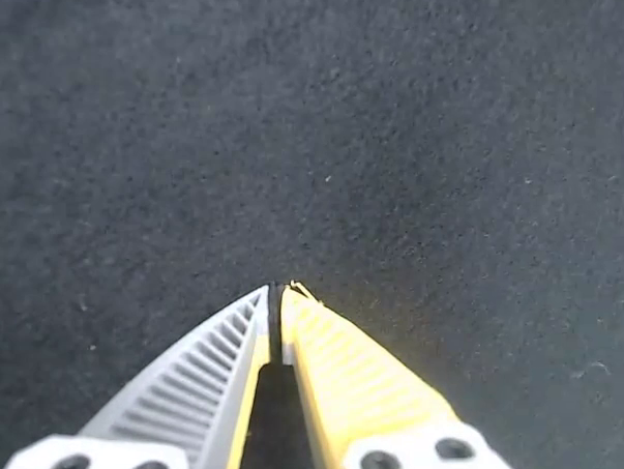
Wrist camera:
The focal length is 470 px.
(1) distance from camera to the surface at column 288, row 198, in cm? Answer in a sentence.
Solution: It's roughly 12.8 cm from the lens.
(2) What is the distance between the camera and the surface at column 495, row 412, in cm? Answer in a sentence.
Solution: It's 16.4 cm away.
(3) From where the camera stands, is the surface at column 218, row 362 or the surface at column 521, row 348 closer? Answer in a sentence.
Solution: The nearer one is the surface at column 218, row 362.
